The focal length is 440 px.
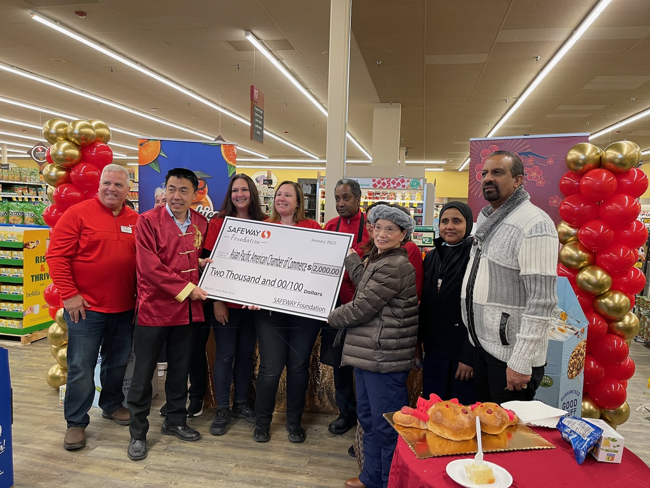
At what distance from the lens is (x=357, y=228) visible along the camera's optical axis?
3090mm

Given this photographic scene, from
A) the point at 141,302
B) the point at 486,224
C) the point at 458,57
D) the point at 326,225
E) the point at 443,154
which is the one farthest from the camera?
the point at 443,154

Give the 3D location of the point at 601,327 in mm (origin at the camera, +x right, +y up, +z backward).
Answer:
(2143, -646, -3404)

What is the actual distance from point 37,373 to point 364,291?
375cm

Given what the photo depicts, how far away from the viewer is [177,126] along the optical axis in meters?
14.7

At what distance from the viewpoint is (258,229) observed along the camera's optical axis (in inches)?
116

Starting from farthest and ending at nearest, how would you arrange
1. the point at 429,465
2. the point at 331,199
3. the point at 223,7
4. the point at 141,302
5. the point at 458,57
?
the point at 458,57 → the point at 223,7 → the point at 331,199 → the point at 141,302 → the point at 429,465

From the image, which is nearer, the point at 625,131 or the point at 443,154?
the point at 625,131

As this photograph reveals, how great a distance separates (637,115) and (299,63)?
8.93m

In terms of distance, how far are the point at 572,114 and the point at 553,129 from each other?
5.93ft

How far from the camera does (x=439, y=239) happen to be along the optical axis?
2.56 m

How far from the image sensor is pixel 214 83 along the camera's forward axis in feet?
31.6

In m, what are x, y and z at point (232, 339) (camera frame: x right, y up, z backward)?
(-0.66, -0.68, -3.12)

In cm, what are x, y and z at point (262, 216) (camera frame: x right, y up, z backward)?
(-46, 20, -321)

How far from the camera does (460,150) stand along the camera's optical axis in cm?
1761

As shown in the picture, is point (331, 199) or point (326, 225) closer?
point (326, 225)

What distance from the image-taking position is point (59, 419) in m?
3.32

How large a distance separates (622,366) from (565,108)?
914 cm

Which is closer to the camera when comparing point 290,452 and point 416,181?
point 290,452

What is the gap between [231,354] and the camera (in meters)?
3.13

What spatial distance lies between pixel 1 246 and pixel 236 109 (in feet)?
25.6

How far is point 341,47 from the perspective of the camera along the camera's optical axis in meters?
3.89

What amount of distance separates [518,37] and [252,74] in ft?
16.1
